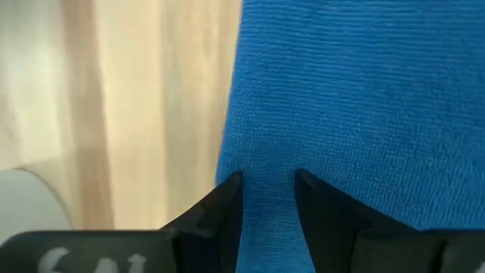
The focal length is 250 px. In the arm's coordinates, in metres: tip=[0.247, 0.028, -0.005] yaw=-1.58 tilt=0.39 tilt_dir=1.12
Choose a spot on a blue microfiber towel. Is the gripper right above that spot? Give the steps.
Blue microfiber towel: at (358, 102)
Where the gripper would land: (271, 176)
Offset right in the picture ≈ 0.036 m
Offset up in the picture ≈ 0.035 m
Picture right, in the arm's axes = (cos(yaw), sin(yaw)) = (cos(-1.58), sin(-1.58)) = (-0.009, -1.000)
Picture up, in the arm's axes = (-sin(yaw), cos(yaw)) = (1.000, -0.009)
Move = offset right × picture right + offset up × picture up = 0.036 × (-0.009, -1.000) + 0.035 × (1.000, -0.009) = (0.035, -0.036) m
Goal = tip + move = (0.247, 0.028) + (0.035, -0.036) = (0.282, -0.008) m
Distance to move = √(0.035² + (-0.036)²) = 0.050 m
Lined up (within 0.02 m)? 0.050 ≥ 0.02, so no
